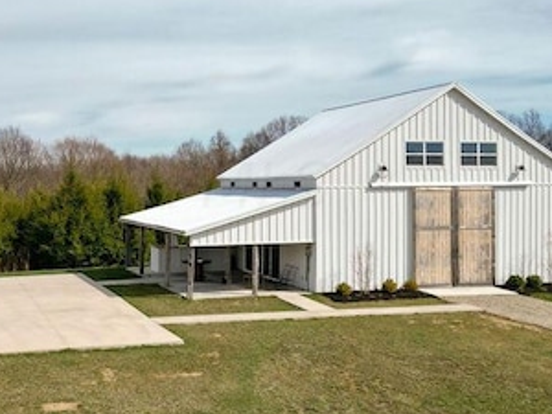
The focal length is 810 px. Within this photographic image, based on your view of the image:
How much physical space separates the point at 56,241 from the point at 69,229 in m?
0.66

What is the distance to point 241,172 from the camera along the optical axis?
27.7 m

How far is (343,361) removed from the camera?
1325cm

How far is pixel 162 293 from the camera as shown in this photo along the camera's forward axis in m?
21.1

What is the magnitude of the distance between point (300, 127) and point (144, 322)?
15.2 metres

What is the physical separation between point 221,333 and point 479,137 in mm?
10802

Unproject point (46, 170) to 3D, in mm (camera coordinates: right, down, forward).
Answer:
(-15232, -2431, 52654)

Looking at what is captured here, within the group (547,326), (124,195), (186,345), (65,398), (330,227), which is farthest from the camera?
(124,195)

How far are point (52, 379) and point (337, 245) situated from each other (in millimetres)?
10825

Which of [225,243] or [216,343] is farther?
[225,243]

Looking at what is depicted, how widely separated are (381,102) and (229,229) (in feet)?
28.1

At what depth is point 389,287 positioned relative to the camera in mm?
21101

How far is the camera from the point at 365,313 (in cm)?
1823

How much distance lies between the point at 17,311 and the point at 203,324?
181 inches

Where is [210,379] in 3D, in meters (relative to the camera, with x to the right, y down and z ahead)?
(-0.97, 2.53, 11.86)

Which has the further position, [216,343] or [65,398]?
[216,343]

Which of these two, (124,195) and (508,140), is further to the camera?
(124,195)

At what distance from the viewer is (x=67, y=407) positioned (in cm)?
1030

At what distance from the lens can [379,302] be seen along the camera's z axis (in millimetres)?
20011

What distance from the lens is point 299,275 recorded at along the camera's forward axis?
868 inches

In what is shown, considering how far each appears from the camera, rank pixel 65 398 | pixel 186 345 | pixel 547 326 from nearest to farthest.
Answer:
pixel 65 398 → pixel 186 345 → pixel 547 326

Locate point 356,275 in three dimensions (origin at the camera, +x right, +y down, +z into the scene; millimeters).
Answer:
(2058, 1771, 21401)

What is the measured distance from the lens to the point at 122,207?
3003 cm
